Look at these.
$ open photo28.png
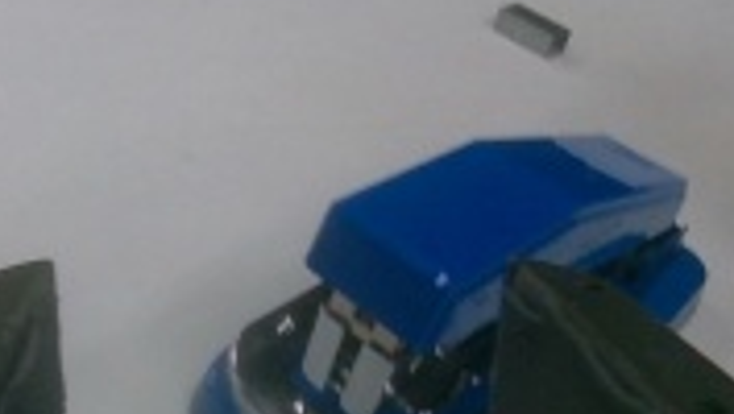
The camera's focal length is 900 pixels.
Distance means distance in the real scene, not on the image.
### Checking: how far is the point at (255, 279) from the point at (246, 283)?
0.3 cm

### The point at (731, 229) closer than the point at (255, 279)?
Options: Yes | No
No

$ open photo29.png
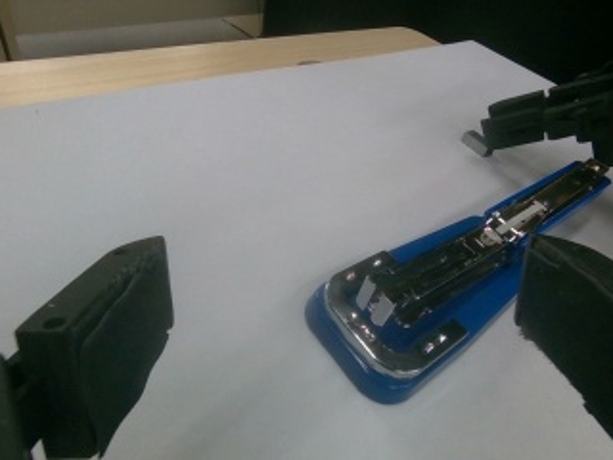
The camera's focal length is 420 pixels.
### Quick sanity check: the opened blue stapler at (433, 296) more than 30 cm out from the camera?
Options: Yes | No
No

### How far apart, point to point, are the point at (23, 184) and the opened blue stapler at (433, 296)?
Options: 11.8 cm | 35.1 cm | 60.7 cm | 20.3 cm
20.3 cm

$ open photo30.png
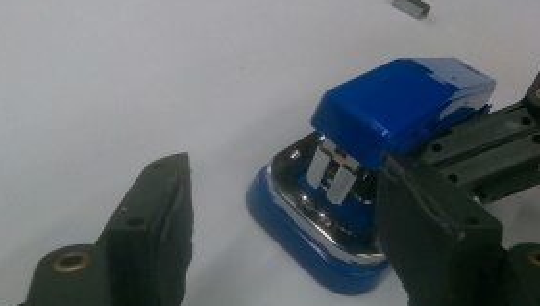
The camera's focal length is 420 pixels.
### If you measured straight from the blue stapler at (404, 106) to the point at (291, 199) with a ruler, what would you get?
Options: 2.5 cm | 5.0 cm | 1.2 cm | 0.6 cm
5.0 cm

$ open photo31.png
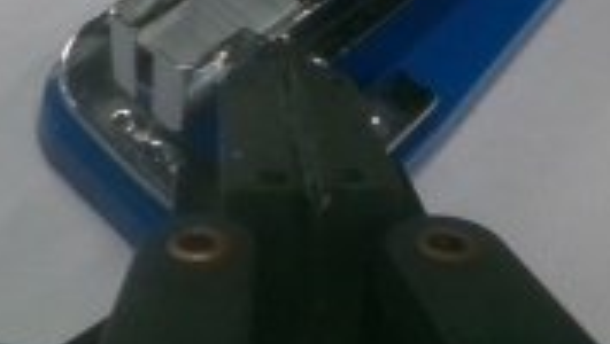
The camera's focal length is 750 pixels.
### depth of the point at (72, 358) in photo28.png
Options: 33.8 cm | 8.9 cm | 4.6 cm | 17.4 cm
17.4 cm

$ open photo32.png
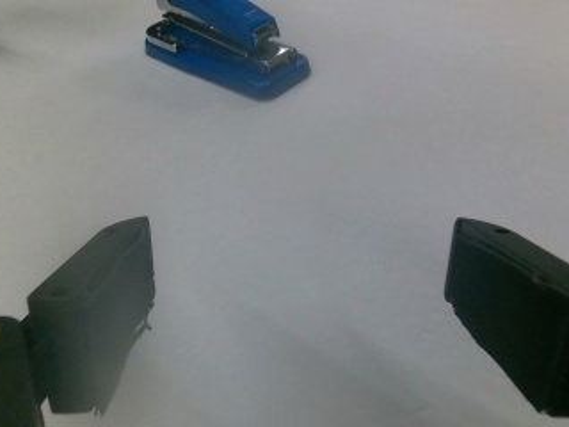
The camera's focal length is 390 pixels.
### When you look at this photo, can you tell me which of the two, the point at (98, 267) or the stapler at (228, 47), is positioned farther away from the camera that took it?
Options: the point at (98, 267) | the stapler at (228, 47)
the stapler at (228, 47)

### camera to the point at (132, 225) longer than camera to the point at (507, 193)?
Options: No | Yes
No

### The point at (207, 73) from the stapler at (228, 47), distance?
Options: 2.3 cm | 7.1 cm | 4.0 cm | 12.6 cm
2.3 cm

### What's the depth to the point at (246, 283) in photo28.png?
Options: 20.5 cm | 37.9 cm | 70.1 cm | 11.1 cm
20.5 cm

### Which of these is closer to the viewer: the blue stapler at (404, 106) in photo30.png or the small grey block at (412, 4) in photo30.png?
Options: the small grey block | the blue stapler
the blue stapler

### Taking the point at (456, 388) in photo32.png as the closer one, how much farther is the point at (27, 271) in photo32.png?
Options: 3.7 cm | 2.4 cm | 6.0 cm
3.7 cm

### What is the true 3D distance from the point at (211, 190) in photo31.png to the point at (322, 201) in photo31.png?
1.8 cm

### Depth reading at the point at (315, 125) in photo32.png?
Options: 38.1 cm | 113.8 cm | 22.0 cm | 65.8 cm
22.0 cm

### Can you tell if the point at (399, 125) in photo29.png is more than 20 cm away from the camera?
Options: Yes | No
Yes

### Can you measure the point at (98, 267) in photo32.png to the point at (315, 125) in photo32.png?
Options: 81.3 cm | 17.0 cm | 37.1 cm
17.0 cm

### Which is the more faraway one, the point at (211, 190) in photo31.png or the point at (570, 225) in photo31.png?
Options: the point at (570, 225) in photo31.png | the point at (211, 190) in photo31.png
the point at (570, 225) in photo31.png

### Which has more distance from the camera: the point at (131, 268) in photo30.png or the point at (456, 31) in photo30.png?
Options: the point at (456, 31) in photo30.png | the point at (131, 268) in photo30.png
the point at (456, 31) in photo30.png

